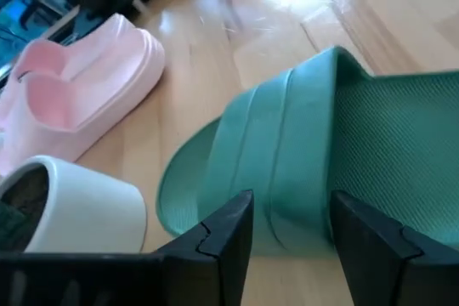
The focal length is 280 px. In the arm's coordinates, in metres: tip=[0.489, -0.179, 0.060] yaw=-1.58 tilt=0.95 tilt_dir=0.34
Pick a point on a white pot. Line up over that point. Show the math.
White pot: pixel (70, 212)
Spot straight below the gripper: (294, 203)
Gap right in the picture ≈ -0.154 m
Gap up in the picture ≈ 0.019 m, ignoring height (the point only appears below the landing spot because of the viewpoint)
Picture right, in the arm's axes = (cos(yaw), sin(yaw)) = (cos(-1.58), sin(-1.58)) = (-0.009, -1.000)
Picture up, in the arm's axes = (-sin(yaw), cos(yaw)) = (1.000, -0.009)
Move = gap right · picture right + gap up · picture up = -0.154 · (-0.009, -1.000) + 0.019 · (1.000, -0.009) = (0.020, 0.154) m
Target = tip + move = (0.489, -0.179) + (0.020, 0.154) = (0.509, -0.025) m
Distance to move = √(0.020² + 0.154²) = 0.155 m
Lined up before the move (within 0.02 m)? 0.155 ≥ 0.02, so no
